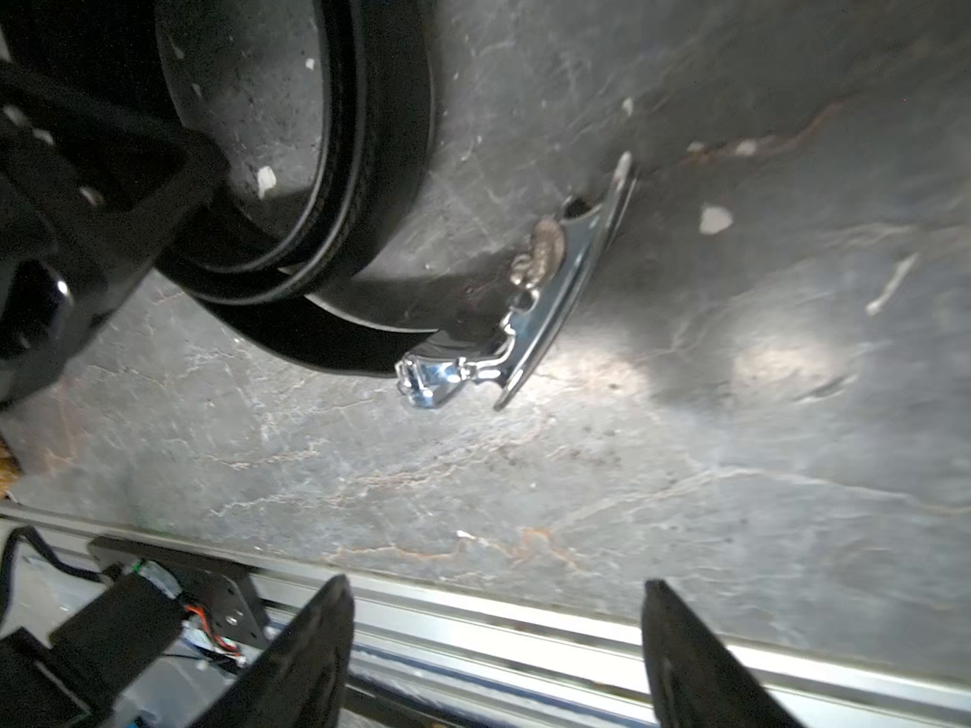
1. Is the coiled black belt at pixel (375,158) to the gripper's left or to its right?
left
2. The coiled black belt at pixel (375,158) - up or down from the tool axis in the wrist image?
up
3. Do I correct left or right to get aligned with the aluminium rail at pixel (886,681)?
right
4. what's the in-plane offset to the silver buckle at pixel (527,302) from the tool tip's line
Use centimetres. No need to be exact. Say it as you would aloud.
right by one centimetre, up by five centimetres
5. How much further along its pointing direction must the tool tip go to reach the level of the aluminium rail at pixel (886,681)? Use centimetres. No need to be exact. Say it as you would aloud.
two centimetres
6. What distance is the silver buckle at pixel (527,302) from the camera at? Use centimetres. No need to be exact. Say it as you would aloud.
thirteen centimetres
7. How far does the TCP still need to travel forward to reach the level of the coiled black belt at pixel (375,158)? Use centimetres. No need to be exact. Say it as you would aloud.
six centimetres
